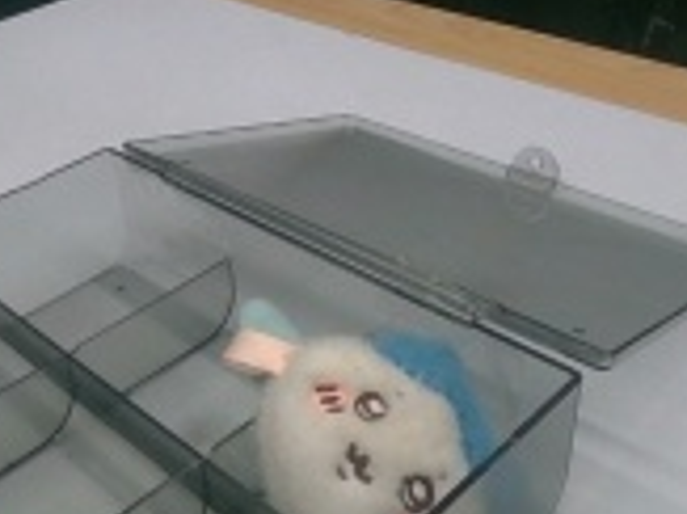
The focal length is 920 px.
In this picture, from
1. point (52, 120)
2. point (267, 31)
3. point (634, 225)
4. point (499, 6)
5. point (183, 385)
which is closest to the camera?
point (183, 385)

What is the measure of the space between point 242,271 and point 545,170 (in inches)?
5.31

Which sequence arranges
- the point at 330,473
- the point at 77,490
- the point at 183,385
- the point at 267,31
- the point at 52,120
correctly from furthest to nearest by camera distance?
the point at 267,31, the point at 52,120, the point at 183,385, the point at 77,490, the point at 330,473

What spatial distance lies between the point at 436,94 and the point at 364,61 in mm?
60

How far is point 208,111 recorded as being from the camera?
443mm

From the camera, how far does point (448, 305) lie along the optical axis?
0.227 m

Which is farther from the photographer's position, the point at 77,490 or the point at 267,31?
the point at 267,31

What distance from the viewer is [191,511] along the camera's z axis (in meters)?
0.218

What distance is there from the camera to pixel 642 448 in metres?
0.247

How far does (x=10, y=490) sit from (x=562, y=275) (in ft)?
0.581

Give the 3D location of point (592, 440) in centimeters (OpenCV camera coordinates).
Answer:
(6.7, 4.9, 25.0)

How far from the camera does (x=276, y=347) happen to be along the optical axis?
0.726ft

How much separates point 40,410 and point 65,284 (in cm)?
7.4

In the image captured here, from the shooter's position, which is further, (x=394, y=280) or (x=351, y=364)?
(x=394, y=280)

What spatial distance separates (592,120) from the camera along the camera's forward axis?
0.415 meters

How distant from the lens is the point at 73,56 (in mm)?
512

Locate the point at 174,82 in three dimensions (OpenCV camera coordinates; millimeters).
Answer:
(-89, -91, 475)

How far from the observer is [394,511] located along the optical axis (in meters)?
0.191

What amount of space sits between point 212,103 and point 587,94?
18.9cm

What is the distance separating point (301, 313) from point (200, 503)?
0.069 metres

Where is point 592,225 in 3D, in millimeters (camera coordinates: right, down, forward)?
(88, -11, 330)

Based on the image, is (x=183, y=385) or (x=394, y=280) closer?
(x=394, y=280)

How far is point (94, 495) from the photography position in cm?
23.7
